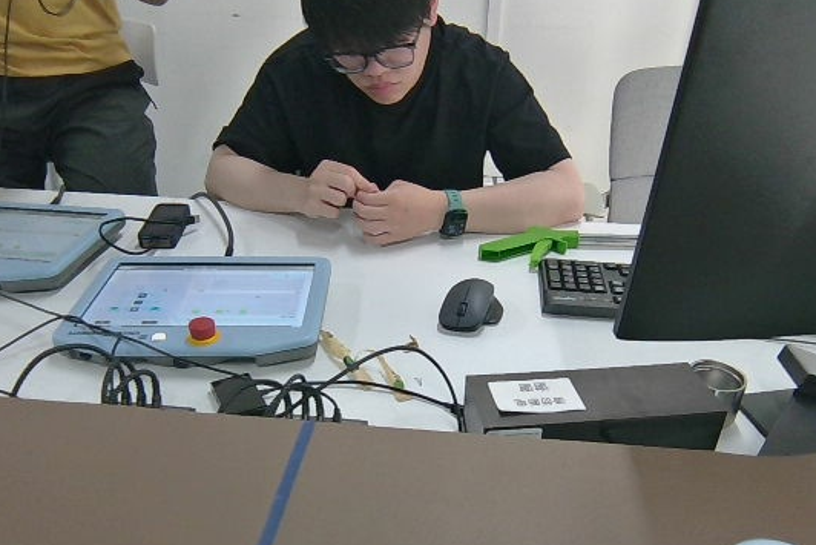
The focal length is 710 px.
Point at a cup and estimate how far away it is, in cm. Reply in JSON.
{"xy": [727, 384], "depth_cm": 70.9}
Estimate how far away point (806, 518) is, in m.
0.48
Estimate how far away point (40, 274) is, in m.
0.92
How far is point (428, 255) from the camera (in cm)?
104.4
